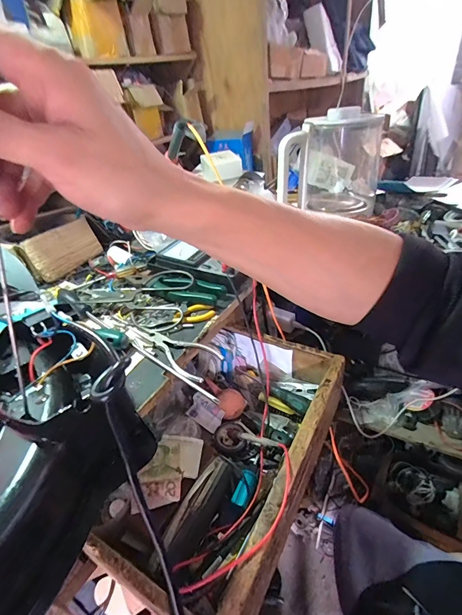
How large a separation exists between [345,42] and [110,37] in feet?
3.189

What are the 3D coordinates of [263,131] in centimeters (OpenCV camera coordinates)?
(9.9, -53.5, 102.2)

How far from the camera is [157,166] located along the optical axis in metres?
0.203

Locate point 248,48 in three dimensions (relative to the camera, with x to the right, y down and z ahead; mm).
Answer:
(46, -693, 900)

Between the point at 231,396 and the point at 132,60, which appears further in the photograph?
the point at 132,60

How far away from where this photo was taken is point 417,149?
5.893 feet

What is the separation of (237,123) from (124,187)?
3.295 ft

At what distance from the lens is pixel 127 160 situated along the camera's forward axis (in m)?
0.187

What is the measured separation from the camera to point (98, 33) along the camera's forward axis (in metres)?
0.717

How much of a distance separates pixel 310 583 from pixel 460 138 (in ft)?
7.841

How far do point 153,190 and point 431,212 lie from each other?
23.60 inches

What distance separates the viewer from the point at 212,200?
0.710 ft

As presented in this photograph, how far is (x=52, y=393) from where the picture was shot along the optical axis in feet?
0.998

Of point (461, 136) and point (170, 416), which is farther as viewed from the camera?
point (461, 136)

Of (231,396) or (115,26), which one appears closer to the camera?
(231,396)

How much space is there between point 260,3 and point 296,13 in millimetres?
663

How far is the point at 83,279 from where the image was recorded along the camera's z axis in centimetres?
65.5

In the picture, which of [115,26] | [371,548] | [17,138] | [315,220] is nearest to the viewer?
[17,138]

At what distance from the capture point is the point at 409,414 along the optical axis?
2.488ft

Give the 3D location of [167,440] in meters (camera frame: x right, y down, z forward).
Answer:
(-0.096, 0.201, 0.511)

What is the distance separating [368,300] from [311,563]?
964mm

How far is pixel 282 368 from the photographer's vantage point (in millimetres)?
621

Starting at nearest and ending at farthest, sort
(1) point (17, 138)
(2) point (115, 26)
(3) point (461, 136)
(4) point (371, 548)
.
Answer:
1. (1) point (17, 138)
2. (4) point (371, 548)
3. (2) point (115, 26)
4. (3) point (461, 136)
